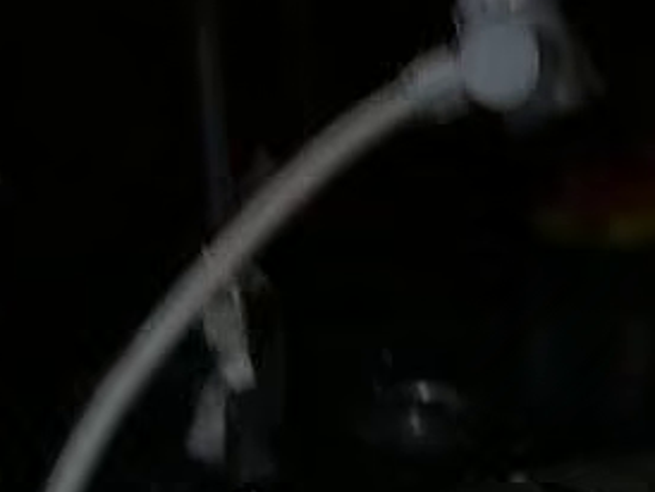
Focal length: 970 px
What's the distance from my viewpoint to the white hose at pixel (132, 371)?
0.353 metres.
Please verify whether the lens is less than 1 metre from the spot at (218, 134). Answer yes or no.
Yes.
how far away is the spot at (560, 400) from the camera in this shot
0.582 metres.
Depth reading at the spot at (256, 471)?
0.500 metres.
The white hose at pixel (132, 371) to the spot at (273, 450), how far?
0.181 metres.
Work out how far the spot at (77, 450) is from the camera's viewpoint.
0.353 metres.
